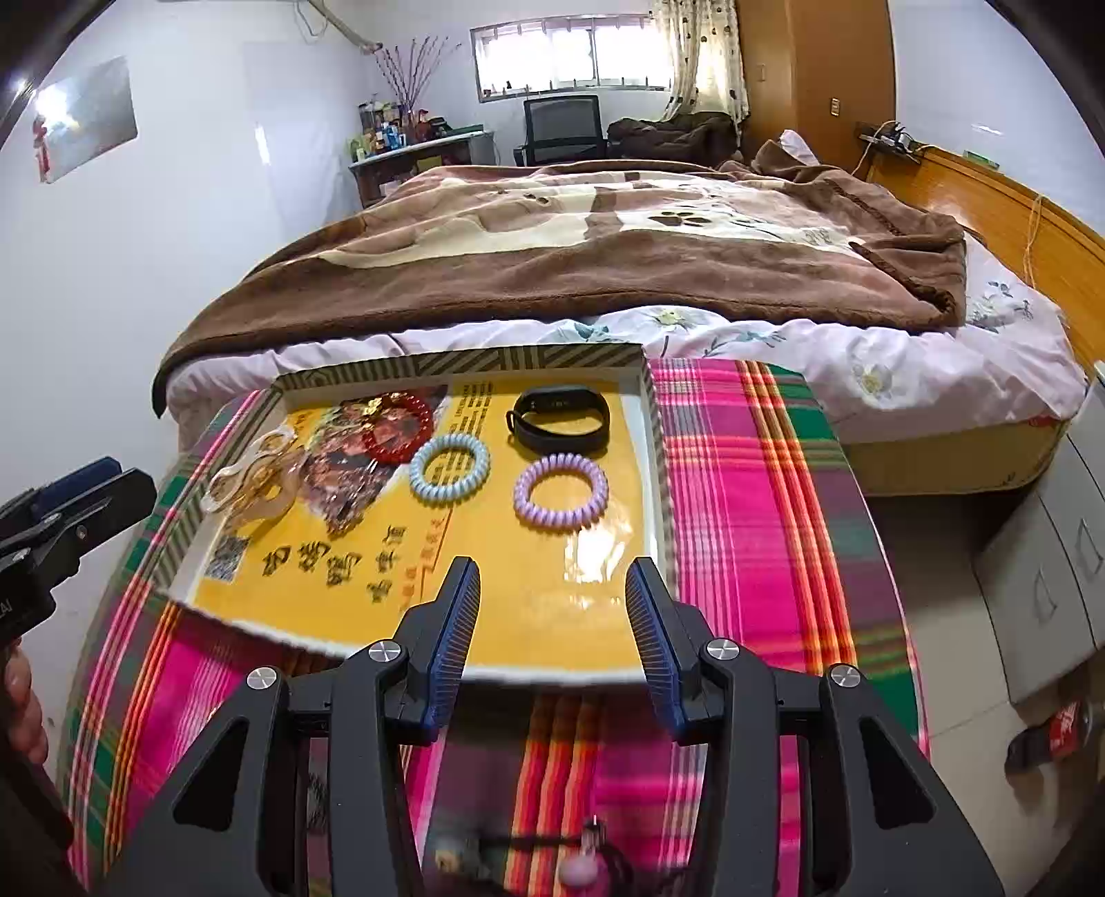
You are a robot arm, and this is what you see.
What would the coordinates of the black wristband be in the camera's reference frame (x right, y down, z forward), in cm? -0.7, -4.2, 28.6
